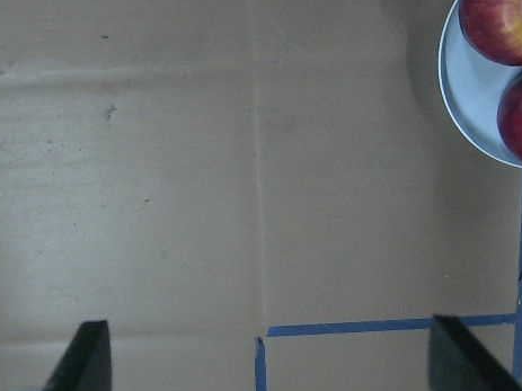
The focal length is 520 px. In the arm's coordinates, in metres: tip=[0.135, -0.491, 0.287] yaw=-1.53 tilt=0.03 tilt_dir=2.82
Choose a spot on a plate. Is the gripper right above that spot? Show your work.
Plate: pixel (471, 80)
Going straight down, the gripper lands at: (246, 168)
Error right in the image ≈ 0.186 m
Error up in the image ≈ 0.071 m
Image right, in the arm's axes = (cos(yaw), sin(yaw)) = (cos(-1.53), sin(-1.53)) = (0.041, -0.999)
Image up, in the arm's axes = (-sin(yaw), cos(yaw)) = (0.999, 0.041)
Move = error right · image right + error up · image up = 0.186 · (0.041, -0.999) + 0.071 · (0.999, 0.041) = (0.079, -0.183) m
Target = tip + move = (0.135, -0.491) + (0.079, -0.183) = (0.214, -0.674) m
Distance to move = √(0.079² + (-0.183)²) = 0.199 m
Lined up (within 0.02 m)? 0.199 ≥ 0.02, so no
